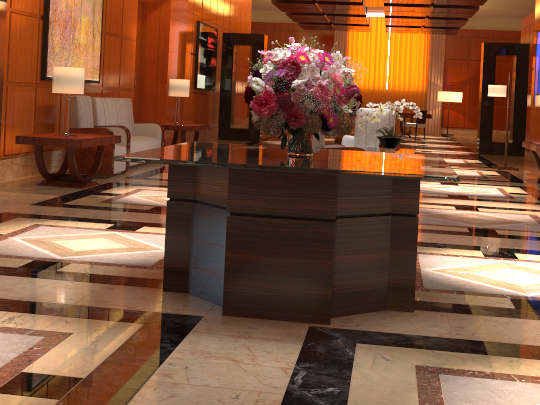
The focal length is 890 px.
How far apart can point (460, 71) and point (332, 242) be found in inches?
1096

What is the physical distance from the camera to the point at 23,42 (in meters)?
9.77

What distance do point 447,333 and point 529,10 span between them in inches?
1008

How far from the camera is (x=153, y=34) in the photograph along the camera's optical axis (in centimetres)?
1558

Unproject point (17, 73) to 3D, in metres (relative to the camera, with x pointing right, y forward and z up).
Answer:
(-2.81, 9.70, 1.43)

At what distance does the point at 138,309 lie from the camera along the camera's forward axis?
14.3 ft

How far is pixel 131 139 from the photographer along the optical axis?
1193cm

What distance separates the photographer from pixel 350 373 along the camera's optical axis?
3.56m

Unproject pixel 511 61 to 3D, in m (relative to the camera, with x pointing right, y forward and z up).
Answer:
(8.40, 30.65, 4.90)

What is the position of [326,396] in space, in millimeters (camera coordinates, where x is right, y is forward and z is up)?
(201, 3278, -687)

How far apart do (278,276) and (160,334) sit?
65cm

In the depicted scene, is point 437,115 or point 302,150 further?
point 437,115

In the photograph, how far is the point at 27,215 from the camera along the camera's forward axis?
7.24 m

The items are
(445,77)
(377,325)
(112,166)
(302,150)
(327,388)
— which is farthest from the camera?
(445,77)

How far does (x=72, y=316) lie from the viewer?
4178 mm

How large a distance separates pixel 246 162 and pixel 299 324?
0.80 meters

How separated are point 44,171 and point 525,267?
17.3 feet

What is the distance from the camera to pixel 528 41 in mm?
22946

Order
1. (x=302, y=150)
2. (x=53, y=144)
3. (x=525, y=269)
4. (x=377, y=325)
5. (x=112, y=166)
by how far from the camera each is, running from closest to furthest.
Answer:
(x=377, y=325) → (x=302, y=150) → (x=525, y=269) → (x=53, y=144) → (x=112, y=166)

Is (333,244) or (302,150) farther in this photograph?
(302,150)

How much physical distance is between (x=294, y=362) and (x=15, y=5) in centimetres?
706

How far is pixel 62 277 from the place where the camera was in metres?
5.00

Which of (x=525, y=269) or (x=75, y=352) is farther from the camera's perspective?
(x=525, y=269)
